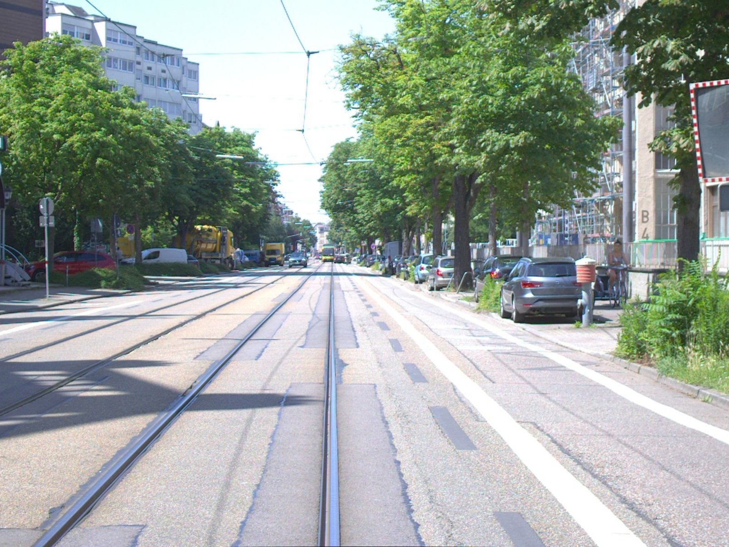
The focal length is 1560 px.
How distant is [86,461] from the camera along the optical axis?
1104 cm

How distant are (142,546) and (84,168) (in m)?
58.8

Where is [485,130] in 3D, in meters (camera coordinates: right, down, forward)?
(3.11, -3.67, 40.28)

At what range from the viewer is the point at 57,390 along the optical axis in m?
16.8

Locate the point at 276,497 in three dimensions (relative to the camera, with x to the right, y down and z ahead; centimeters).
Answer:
(-53, 136, 953)

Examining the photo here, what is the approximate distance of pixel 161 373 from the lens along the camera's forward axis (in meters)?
18.7

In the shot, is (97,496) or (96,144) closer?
(97,496)

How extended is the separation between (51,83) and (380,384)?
5352 cm

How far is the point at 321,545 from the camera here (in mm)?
8125

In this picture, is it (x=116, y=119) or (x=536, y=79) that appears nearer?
(x=536, y=79)

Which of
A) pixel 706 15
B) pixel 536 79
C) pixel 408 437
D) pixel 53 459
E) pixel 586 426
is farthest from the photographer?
pixel 536 79

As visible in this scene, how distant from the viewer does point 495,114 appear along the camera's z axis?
3997cm

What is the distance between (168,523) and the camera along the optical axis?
28.5 ft

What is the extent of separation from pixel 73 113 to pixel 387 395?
171 ft

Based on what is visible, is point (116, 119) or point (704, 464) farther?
point (116, 119)

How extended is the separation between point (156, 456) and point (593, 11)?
36.1 ft

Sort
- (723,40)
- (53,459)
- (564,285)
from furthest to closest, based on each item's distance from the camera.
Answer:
(564,285) > (723,40) > (53,459)

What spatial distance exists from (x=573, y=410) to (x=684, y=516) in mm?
6177

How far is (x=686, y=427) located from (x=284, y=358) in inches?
330

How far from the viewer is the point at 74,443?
1200cm

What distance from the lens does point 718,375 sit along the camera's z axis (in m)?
17.7

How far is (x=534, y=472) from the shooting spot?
11.0 meters

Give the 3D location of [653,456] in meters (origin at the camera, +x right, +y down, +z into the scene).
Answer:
(2.18, 1.37, 11.82)
